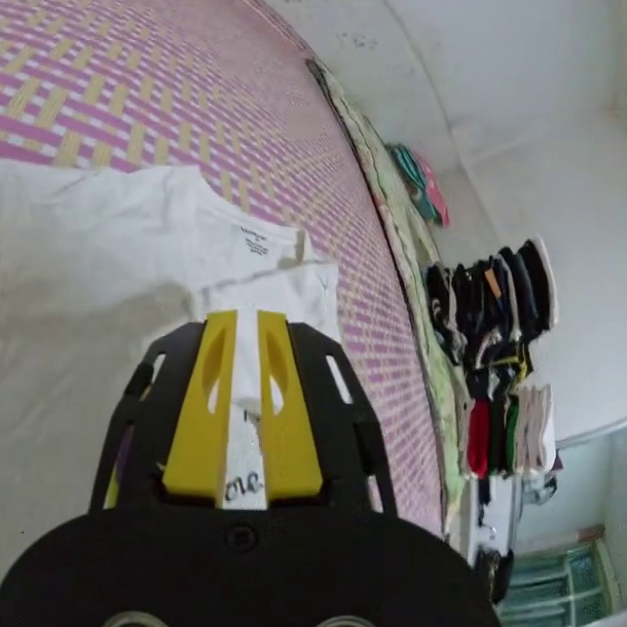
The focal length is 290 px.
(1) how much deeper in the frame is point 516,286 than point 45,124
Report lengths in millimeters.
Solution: 951mm
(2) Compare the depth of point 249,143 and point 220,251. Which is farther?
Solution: Point 249,143
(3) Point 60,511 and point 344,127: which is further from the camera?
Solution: Point 344,127
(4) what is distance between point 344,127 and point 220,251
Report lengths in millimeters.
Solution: 1356mm
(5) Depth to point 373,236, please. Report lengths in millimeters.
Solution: 976mm
